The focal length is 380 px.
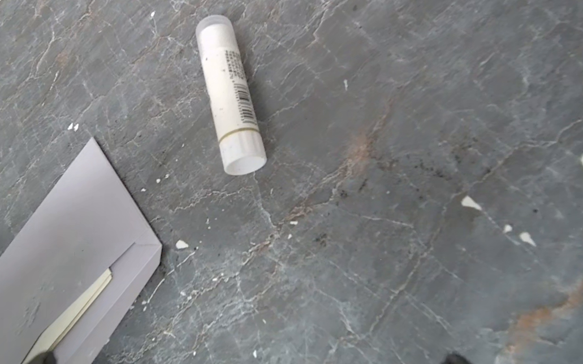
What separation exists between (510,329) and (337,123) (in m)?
0.12

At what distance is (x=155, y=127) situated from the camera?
26.3 cm

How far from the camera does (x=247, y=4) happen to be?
25.7 centimetres

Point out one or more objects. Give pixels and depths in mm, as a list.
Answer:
- envelope [60,260]: 266 mm
- white glue stick [230,95]: 217 mm

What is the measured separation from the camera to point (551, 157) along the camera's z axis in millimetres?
179

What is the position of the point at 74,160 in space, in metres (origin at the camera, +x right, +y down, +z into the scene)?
(-0.173, -0.016, 0.283)

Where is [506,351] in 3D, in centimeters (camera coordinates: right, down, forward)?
(8.6, 6.4, 17.1)

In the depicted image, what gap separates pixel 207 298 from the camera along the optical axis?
0.729 ft

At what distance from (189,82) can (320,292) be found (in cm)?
16.0

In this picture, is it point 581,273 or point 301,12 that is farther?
point 301,12

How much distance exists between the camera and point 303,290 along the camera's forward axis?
0.20 metres

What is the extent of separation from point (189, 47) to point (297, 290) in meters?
0.18

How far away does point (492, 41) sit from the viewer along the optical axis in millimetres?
197

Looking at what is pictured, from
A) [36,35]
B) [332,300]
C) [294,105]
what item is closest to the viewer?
[332,300]

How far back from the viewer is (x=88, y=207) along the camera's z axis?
26.7 centimetres

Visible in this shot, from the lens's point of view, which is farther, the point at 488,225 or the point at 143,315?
the point at 143,315

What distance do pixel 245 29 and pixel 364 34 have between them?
3.25 inches

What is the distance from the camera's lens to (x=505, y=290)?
176mm
